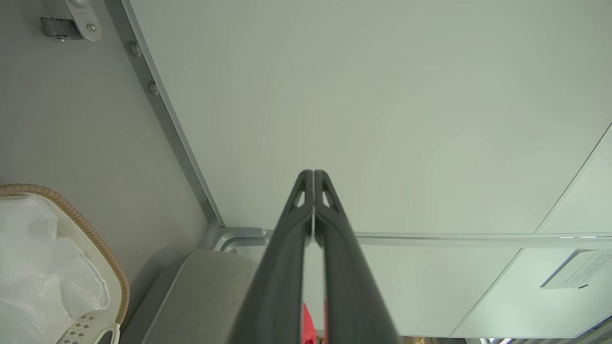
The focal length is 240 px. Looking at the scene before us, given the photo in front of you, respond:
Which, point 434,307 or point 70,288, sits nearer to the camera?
point 70,288

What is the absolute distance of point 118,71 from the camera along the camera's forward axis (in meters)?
0.544

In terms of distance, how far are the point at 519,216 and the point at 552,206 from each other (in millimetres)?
91

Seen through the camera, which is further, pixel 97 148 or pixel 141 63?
pixel 141 63

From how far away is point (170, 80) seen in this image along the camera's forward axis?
57.7cm

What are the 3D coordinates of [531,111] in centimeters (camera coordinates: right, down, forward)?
(51.8, -12.4, 51.7)

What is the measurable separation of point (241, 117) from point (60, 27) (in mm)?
386

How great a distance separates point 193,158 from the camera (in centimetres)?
71.7

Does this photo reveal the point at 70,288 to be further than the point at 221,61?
No

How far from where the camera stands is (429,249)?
833 mm

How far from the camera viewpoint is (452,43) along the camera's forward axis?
1.519 feet

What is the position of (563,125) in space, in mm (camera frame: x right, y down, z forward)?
(608, -93, 521)

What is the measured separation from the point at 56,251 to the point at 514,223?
1.129m

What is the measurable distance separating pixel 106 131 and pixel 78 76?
0.405 feet

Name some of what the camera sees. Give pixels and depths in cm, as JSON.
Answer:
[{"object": "seat", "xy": [201, 296], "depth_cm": 56.0}, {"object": "basket", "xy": [119, 291], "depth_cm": 39.0}]

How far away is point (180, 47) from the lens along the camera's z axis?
0.529 meters

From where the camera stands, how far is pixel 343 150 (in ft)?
2.137

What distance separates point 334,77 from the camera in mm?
538
